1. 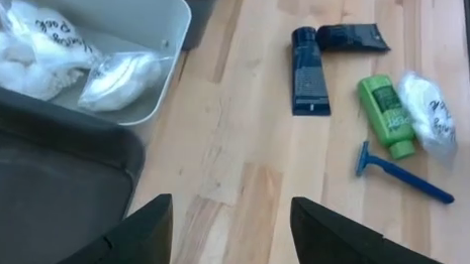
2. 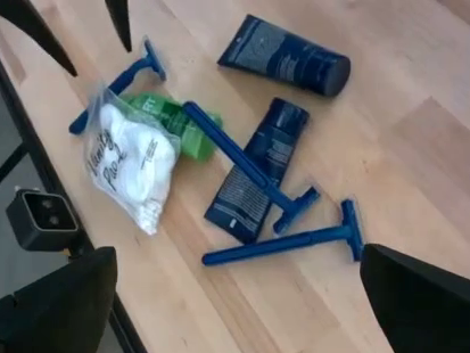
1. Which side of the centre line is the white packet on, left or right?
Left.
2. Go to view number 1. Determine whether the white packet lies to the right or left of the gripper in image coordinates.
Right.
